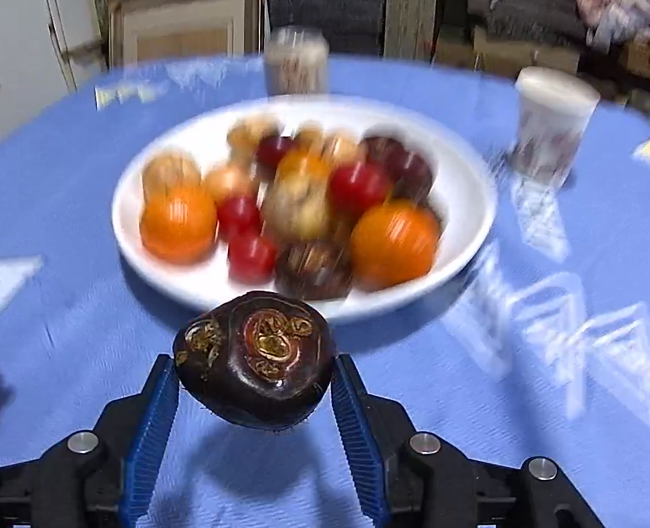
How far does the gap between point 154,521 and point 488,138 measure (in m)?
0.41

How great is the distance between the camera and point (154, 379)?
0.322ft

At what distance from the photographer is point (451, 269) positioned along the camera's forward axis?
20.0 cm

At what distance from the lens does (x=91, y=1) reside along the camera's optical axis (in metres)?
1.17

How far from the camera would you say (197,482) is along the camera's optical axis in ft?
0.51

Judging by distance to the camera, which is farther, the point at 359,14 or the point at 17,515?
the point at 359,14

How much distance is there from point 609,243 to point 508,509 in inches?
11.13

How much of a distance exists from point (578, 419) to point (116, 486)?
206 millimetres

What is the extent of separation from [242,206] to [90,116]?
1.228 ft

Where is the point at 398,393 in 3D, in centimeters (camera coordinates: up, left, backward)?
(-6.2, -3.7, -19.1)

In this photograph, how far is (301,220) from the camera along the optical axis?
0.23m

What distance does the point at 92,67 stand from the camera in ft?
4.29

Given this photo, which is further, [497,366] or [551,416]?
[497,366]

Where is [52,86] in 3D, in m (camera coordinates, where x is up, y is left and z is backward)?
(0.664, 0.971, -1.165)

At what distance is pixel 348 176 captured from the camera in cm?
21.8

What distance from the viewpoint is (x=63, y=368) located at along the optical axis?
193 mm

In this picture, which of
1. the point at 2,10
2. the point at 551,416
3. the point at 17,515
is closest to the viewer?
the point at 17,515

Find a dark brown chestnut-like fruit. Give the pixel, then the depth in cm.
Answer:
[253,359], 10.8 cm
